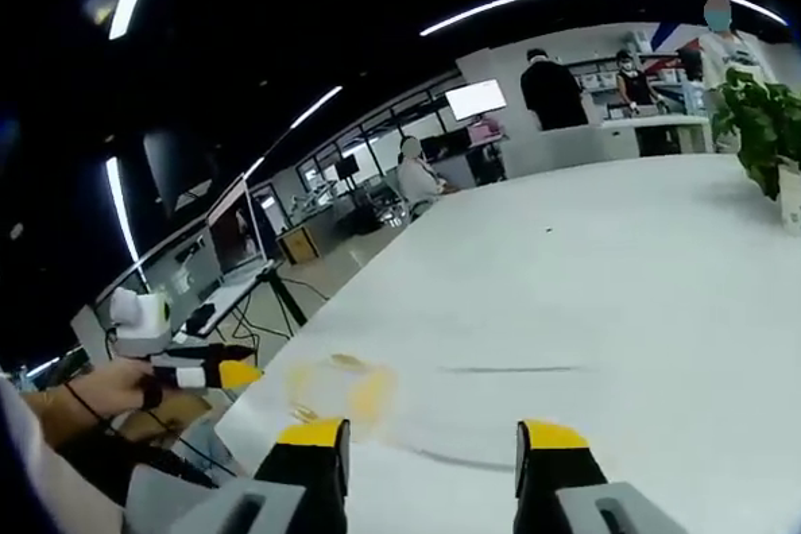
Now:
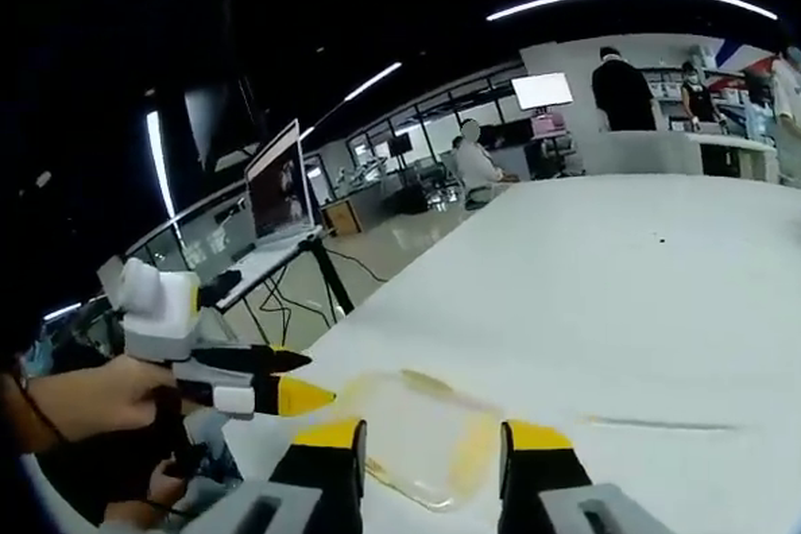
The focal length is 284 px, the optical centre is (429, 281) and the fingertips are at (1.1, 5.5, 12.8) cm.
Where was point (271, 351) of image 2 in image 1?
[223, 345]
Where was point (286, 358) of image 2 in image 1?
[234, 350]
